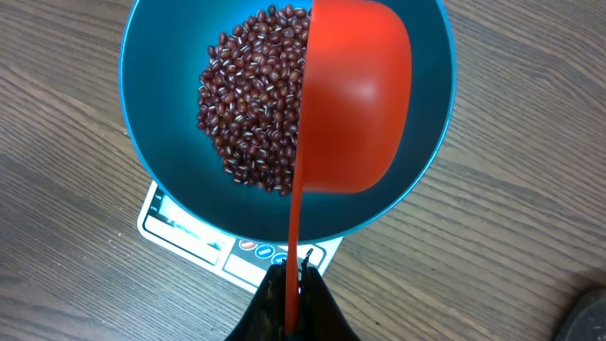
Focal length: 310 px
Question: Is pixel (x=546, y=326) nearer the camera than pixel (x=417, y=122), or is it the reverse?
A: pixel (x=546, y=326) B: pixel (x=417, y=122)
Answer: B

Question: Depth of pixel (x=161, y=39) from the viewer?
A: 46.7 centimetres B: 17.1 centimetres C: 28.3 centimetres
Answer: B

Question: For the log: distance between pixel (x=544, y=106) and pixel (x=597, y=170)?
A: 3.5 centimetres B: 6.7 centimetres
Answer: B

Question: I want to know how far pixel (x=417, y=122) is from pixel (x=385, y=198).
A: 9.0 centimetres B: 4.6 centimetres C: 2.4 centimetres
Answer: B

